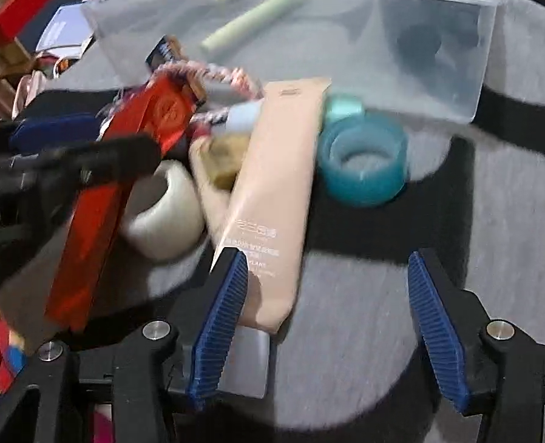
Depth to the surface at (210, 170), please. 16.3 cm
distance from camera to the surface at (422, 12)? 12.4 cm
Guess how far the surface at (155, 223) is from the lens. 14.8 cm
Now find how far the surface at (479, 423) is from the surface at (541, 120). 15.1 cm
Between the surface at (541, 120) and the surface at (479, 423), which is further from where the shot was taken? The surface at (541, 120)
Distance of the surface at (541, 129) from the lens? 15.1 cm
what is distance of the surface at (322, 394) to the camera 12.0 cm
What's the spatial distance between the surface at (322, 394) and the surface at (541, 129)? 16.2 cm
